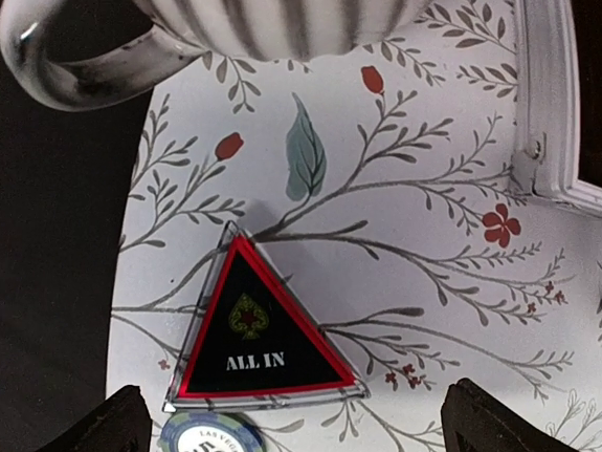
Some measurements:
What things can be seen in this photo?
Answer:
A black and red triangle marked ALL IN, part of a round disc, part of a ribbed, light-coloured vessel with a handle, part of a pale-framed object, and dark gripper tips, on a floral surface.
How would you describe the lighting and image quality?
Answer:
Dim and a bit soft, with darkened edges
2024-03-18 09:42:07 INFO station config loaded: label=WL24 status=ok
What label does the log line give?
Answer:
The log line gives the label WL24.
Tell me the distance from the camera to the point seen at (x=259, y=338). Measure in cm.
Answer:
Around 10.5 cm.
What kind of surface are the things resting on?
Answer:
A white surface with a floral pattern
